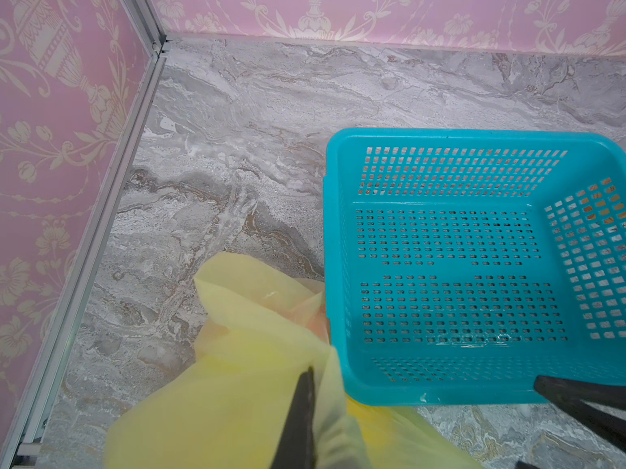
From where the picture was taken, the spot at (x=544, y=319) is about 34 centimetres away.
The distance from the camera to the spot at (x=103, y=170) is 46 centimetres.
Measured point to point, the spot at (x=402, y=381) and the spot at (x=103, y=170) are 53 centimetres apart.
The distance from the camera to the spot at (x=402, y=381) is 23 centimetres.
